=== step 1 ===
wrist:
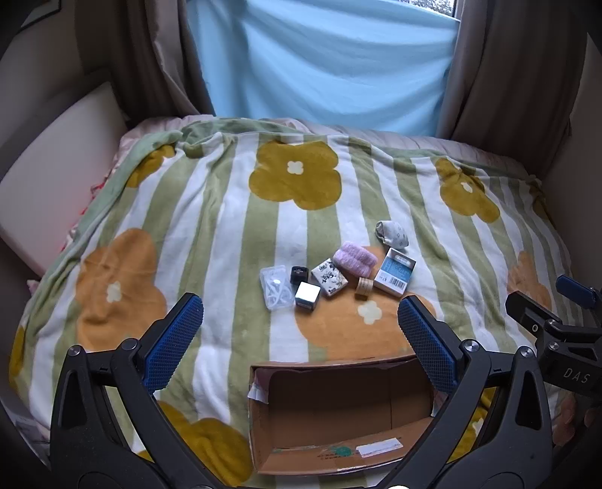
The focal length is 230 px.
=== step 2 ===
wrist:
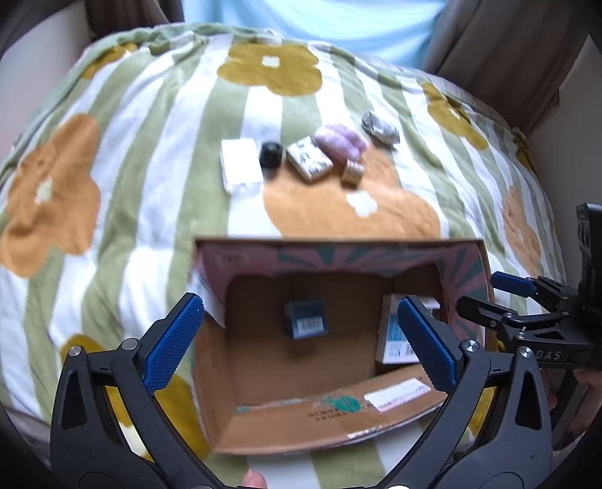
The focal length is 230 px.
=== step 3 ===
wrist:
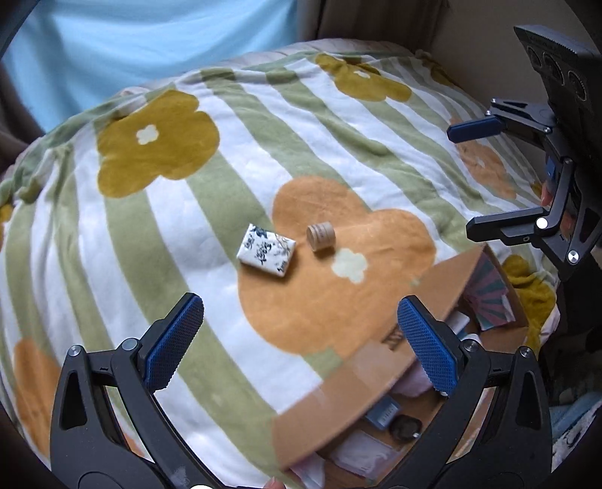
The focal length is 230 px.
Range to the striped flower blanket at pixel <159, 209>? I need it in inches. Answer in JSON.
{"estimate_in": 11.1}
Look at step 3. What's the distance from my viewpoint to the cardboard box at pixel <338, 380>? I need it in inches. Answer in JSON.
{"estimate_in": 8.5}
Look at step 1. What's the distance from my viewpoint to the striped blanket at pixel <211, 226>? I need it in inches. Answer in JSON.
{"estimate_in": 19.8}
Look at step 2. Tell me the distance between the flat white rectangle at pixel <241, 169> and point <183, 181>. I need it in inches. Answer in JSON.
{"estimate_in": 3.5}
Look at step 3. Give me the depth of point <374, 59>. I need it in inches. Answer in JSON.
{"estimate_in": 24.2}
